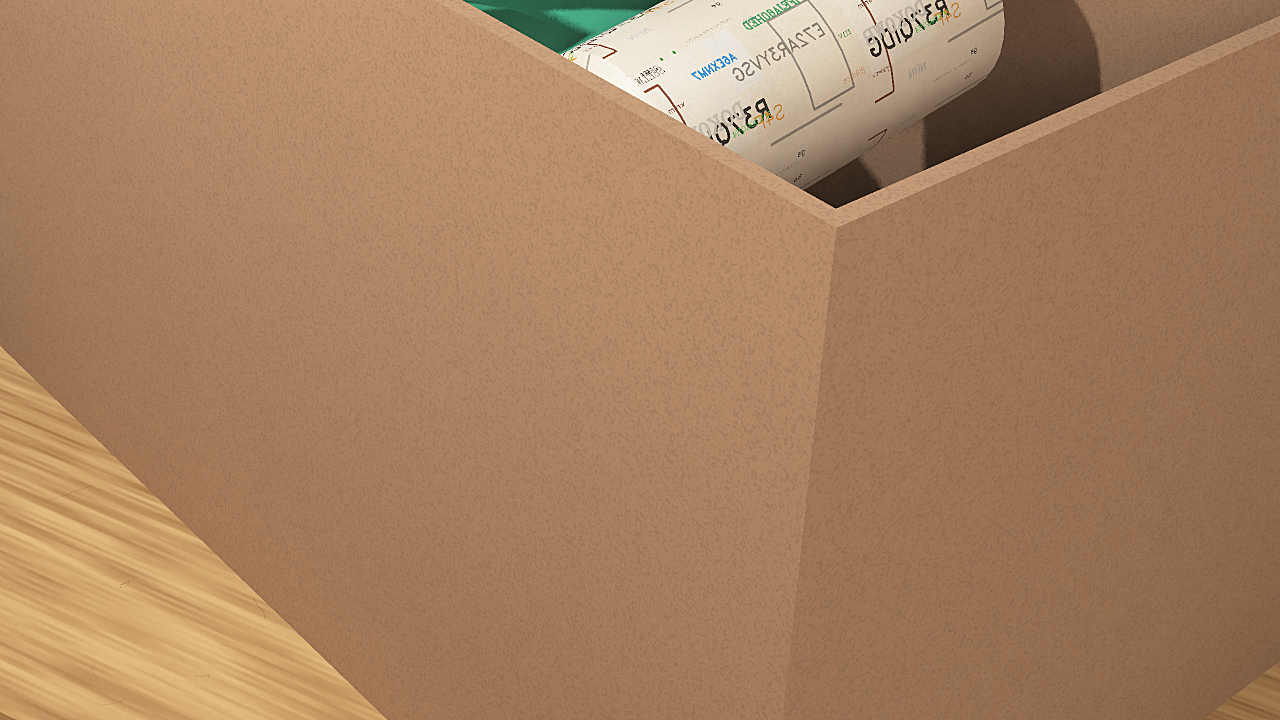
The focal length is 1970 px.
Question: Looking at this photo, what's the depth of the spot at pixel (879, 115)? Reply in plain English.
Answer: Maybe 54.7 cm.

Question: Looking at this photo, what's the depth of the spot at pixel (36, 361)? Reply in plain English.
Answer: Maybe 64.8 cm.

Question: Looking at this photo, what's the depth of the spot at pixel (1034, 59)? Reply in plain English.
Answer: Maybe 61.4 cm.

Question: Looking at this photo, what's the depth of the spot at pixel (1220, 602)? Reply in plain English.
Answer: Maybe 51.4 cm.

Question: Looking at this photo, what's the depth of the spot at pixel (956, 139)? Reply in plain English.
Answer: Maybe 65.1 cm.

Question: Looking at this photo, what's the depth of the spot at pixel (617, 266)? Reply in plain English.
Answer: Maybe 37.5 cm.

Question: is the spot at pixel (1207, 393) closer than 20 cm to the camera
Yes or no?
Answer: No

